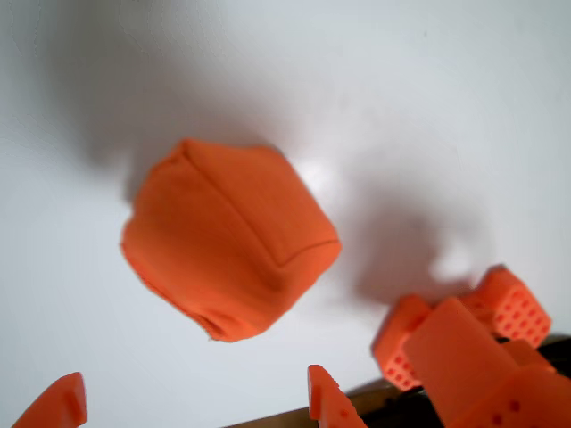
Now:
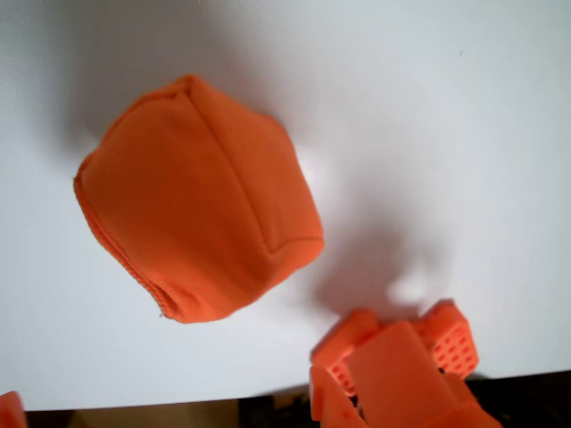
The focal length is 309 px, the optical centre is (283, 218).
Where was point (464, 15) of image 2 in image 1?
out of view
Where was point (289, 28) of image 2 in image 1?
[258, 67]
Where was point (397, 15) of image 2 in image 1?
[350, 20]
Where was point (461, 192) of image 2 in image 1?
[473, 157]
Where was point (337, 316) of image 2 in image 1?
[386, 307]
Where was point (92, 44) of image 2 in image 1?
[108, 132]
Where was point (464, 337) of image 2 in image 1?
[526, 300]
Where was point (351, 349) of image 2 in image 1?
[406, 337]
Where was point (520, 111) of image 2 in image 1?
[508, 63]
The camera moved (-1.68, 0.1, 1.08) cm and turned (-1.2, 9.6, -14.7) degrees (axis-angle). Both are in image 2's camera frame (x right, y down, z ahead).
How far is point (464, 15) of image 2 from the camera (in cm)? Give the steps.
Match in image 1: out of view, so can't triangulate
Estimated depth ≈ 11.6 cm
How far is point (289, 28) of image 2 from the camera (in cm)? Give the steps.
Match in image 1: (258, 67)
Lens distortion: small
With the camera's turn undone = (258, 67) rotated by (1.2, -9.6, 14.7) degrees = (246, 48)
Parallax in x = 246 - 289 = -43 px
Pixels from centre = 246 - 283 = -37 px
Depth = (focal length × move right - pixels from centre × move ahead) / parallax = (309 × (-1.68) - (-37) × 1.08) / (-43) = (-519.12 - (-39.96)) / (-43) = -479.16 / (-43) = 11.1 cm
